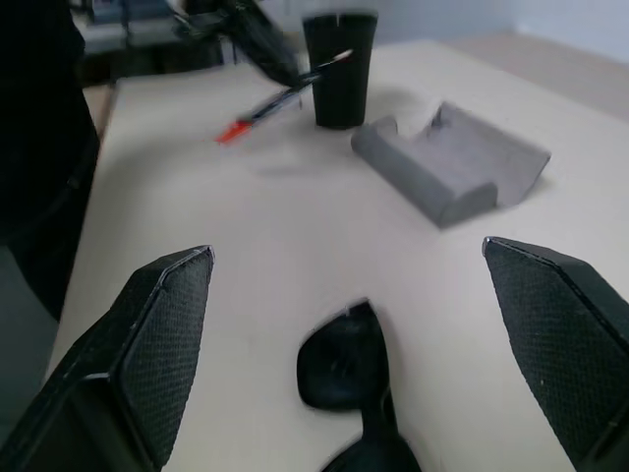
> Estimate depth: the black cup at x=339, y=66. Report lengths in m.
0.404 metres
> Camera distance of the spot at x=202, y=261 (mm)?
96 millimetres
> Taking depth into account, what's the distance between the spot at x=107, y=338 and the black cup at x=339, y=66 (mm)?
398 millimetres
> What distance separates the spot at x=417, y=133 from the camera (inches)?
17.7 inches
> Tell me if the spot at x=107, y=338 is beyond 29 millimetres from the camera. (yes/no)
yes
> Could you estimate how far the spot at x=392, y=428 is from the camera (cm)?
18.6 centimetres
